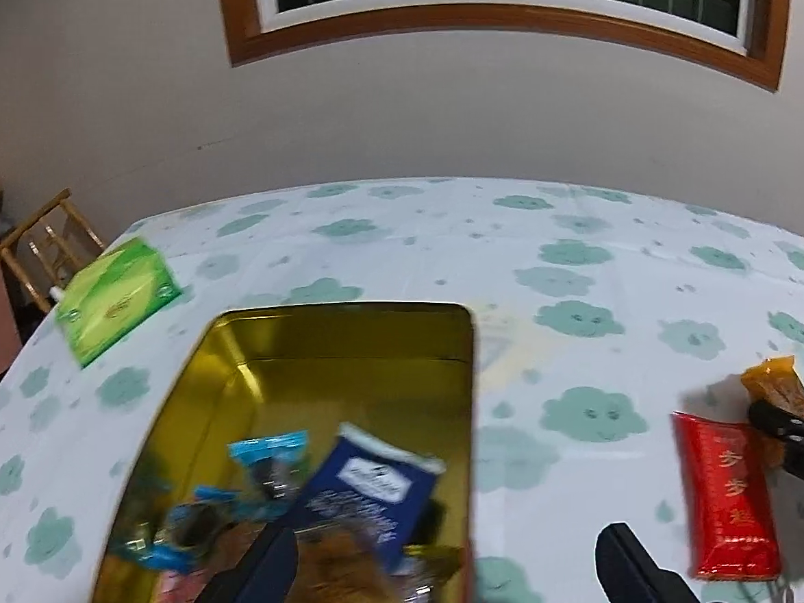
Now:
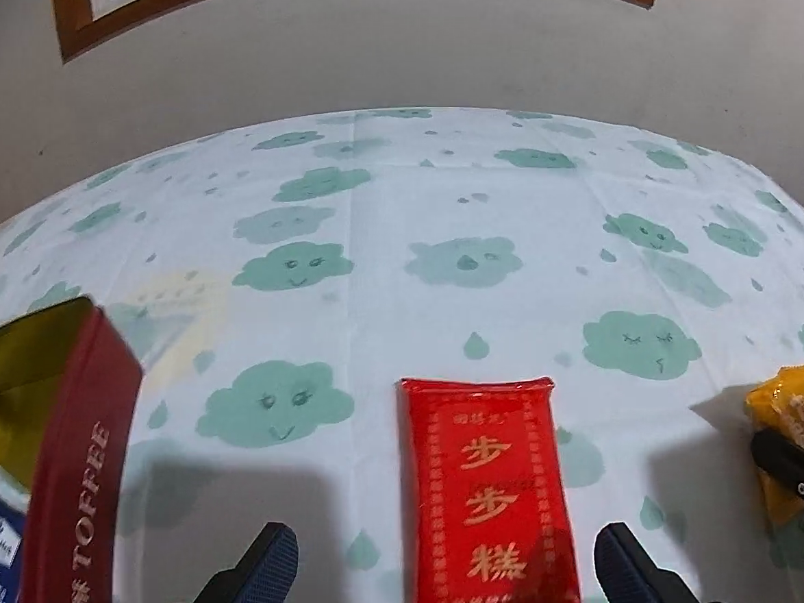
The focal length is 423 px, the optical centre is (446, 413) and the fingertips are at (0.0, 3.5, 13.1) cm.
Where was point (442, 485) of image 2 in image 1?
[713, 474]
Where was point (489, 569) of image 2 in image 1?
[739, 521]
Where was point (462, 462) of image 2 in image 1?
[720, 463]
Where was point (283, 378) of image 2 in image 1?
[598, 400]
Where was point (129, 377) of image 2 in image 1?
[473, 376]
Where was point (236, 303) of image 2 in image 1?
[544, 339]
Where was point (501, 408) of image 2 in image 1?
[734, 436]
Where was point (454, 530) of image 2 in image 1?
[721, 499]
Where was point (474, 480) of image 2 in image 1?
[727, 473]
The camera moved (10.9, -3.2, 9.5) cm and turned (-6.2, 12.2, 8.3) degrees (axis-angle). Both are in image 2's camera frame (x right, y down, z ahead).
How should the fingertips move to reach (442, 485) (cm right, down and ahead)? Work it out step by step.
Same point in image 1: (713, 474)
Lens distortion: too large to triangulate
Depth by eye ~ 14.1 cm
Right of the camera = (x - centre x) * depth / focal length = (442 - 446) * 14.1 / 423 = -0.1 cm
Down from the camera = (y - centre y) * depth / focal length = (485 - 413) * 14.1 / 423 = 2.4 cm
From the fingertips = (right, down, depth) - fingertips = (-0.1, 2.4, 14.1) - (0.0, 3.5, 13.1) = (-0.1, -1.1, 1.0) cm
Between the fingers? maybe
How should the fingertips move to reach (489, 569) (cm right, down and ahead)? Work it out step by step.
Same point in image 1: (739, 521)
Lens distortion: too large to triangulate
Depth by eye ~ 12.6 cm
Right of the camera ~ 1.3 cm
Down from the camera ~ 4.9 cm
From the fingertips = (right, down, depth) - fingertips = (1.3, 4.9, 12.6) - (0.0, 3.5, 13.1) = (1.3, 1.4, -0.5) cm
Between the fingers? maybe
